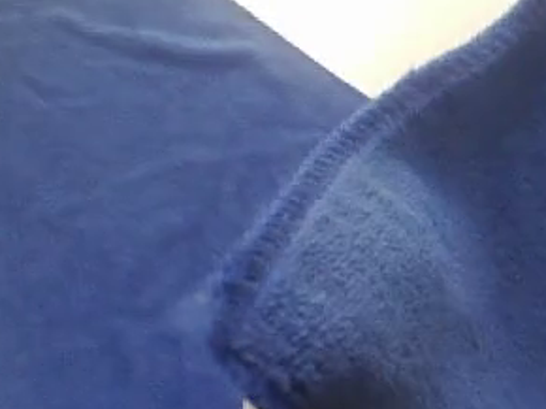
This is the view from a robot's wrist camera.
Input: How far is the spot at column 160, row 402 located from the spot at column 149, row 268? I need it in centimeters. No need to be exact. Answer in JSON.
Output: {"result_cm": 7}
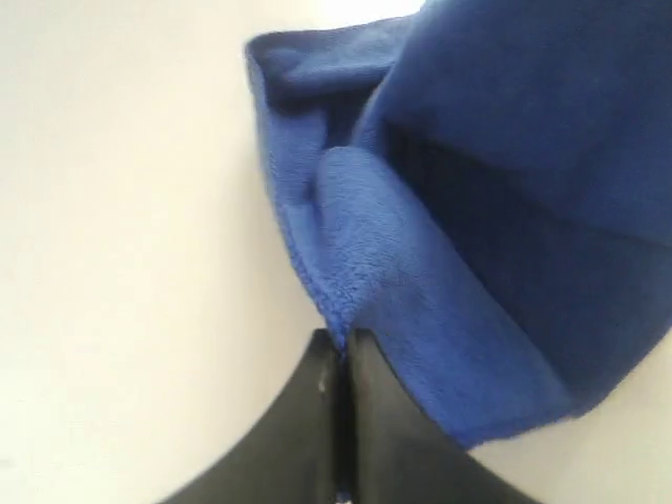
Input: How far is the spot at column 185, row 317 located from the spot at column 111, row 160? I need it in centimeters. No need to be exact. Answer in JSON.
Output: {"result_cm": 11}
